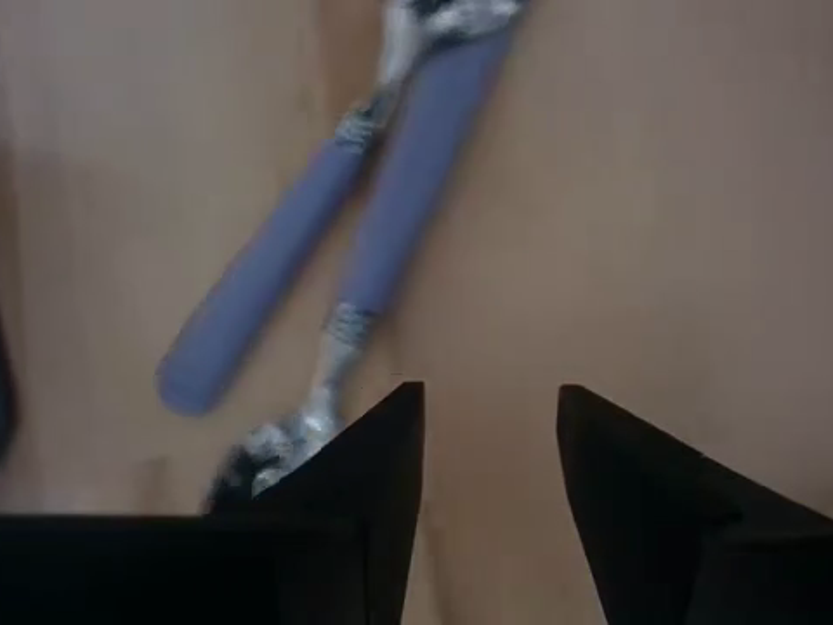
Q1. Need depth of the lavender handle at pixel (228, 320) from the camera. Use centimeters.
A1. 15 centimeters

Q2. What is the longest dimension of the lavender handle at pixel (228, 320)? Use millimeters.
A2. 84 millimeters

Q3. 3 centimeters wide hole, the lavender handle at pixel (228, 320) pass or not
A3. yes

